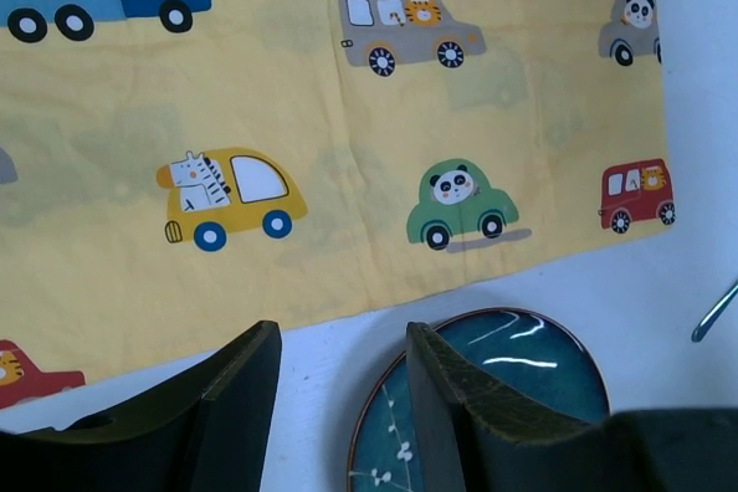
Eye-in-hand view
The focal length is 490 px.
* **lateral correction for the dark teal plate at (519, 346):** Right
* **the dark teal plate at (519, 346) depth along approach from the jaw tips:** 10.0 cm
